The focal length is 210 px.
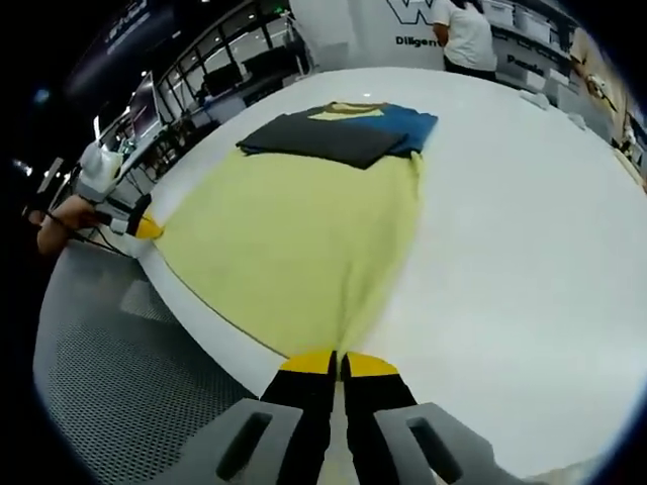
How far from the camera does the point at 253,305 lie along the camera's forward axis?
158 mm

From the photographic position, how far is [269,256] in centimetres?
18.3

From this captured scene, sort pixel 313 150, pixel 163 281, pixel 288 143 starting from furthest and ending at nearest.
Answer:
1. pixel 288 143
2. pixel 313 150
3. pixel 163 281

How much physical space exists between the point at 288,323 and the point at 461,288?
0.125 metres

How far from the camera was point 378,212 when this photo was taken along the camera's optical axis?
185mm

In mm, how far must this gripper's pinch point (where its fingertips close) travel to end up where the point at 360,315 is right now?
17

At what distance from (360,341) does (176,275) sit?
225 mm

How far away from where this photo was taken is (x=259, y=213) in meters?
0.221

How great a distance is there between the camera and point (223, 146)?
0.419 metres

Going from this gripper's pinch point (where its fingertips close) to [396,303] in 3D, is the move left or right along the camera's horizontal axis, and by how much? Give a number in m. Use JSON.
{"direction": "right", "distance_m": 0.030}

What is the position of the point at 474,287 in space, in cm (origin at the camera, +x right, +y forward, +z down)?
(10.0, 12.9, 2.5)

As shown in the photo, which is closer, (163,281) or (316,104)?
(163,281)

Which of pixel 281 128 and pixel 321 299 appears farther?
pixel 281 128

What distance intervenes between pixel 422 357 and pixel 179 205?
16.25 inches

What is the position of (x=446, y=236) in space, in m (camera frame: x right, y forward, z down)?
(0.090, 0.157, -0.013)

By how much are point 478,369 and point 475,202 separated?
0.149 m

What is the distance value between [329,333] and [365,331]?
2.4 cm

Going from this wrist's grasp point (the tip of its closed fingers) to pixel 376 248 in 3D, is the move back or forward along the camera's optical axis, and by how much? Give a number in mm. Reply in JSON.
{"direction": "forward", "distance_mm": 36}

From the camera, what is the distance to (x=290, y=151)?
0.934 feet

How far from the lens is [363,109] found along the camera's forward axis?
329 millimetres

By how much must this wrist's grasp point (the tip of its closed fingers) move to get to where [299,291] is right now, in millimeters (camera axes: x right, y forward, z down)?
(-38, 27, -27)

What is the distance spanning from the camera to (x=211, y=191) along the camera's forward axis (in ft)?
0.945

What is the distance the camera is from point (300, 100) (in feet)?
1.653

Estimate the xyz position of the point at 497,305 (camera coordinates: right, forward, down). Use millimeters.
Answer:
(115, 116, 37)

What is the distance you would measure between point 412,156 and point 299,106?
0.405 metres

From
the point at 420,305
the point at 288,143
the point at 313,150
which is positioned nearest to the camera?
the point at 420,305
